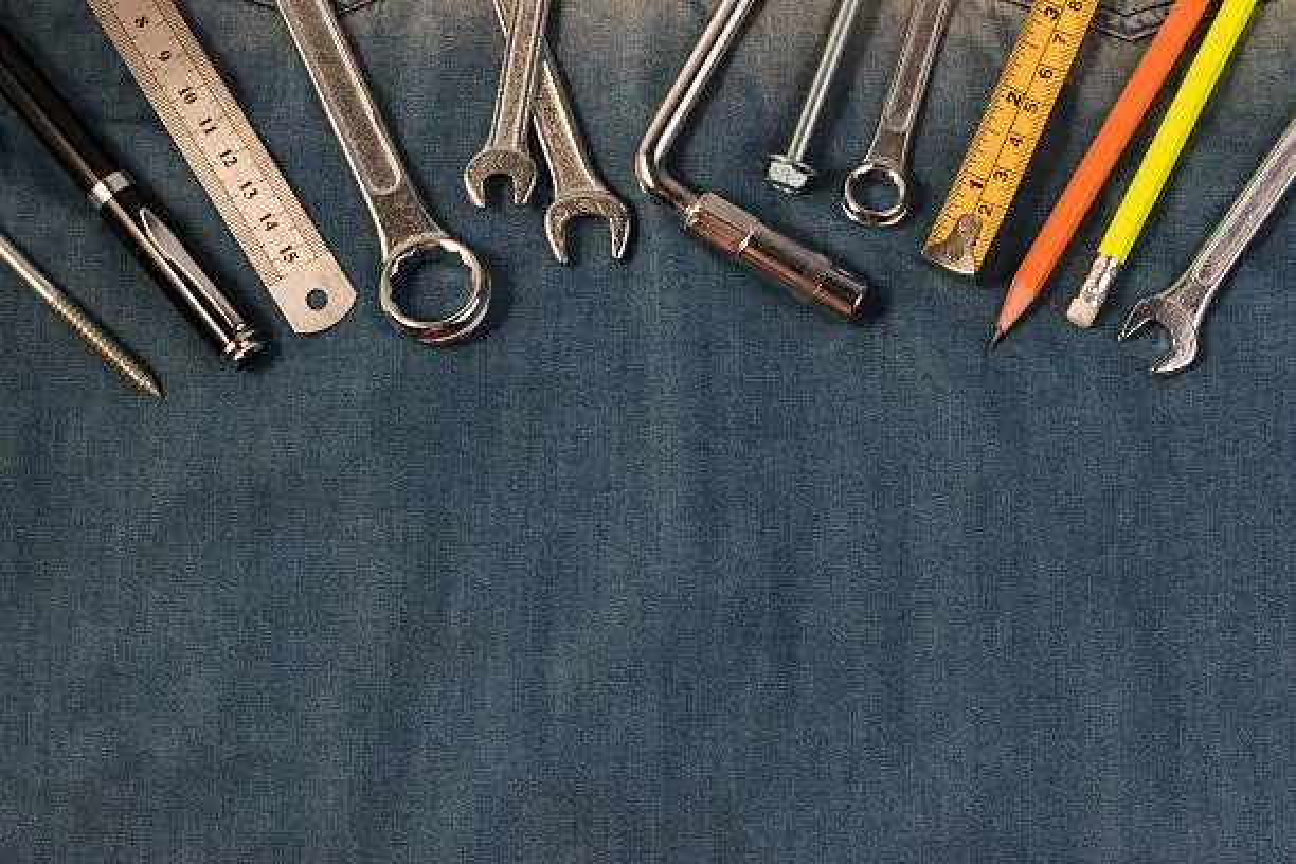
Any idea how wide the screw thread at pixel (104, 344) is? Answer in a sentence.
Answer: The estimated width of the screw thread at pixel (104, 344) is 0.6cm.
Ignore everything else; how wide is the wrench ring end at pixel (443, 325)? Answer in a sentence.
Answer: A grasp on the wrench ring end at pixel (443, 325) requires a jaw opening of about 2.9cm.
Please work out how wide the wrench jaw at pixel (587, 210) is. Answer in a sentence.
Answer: The true width of the wrench jaw at pixel (587, 210) is 2.2cm.
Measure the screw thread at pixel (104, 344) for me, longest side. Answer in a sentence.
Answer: From one end to the other, the screw thread at pixel (104, 344) is roughly 3.7cm.
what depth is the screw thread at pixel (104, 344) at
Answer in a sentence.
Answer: By my estimate, the screw thread at pixel (104, 344) is 49.1cm from the camera.
